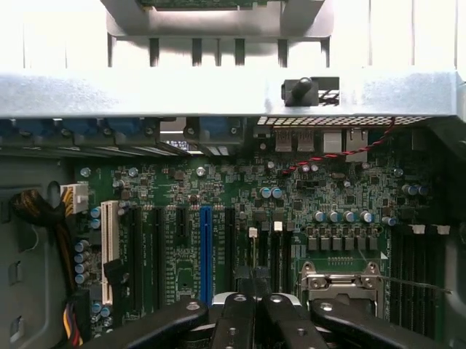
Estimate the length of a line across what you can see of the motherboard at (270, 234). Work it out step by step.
Physical size: about 32.1 cm
Opposite edges: (78, 234), (443, 234)
Apparent size = 443 - 78 = 365 px
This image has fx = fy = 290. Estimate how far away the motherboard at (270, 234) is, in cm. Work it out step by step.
Depth = focal length * physical size / apparent size = 290 * 32.1 / 365 = 25.5 cm
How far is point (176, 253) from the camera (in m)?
0.25
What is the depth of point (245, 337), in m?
0.08
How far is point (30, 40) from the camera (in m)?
0.26
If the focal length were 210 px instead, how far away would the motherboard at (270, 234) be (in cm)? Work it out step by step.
Depth = focal length * physical size / apparent size = 210 * 32.1 / 365 = 18.5 cm
